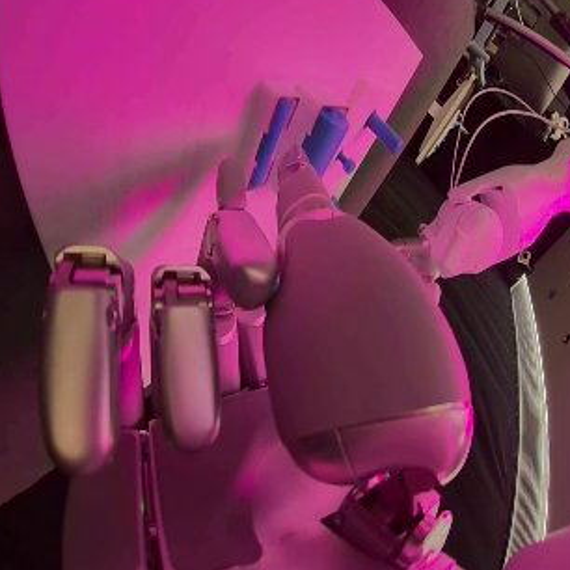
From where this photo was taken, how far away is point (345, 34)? Depth: 0.12 meters.
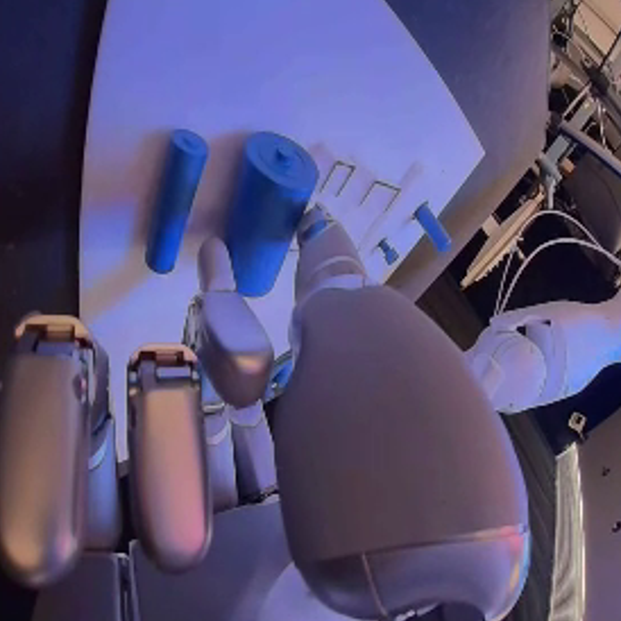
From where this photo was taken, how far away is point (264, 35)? Depth: 0.09 meters.
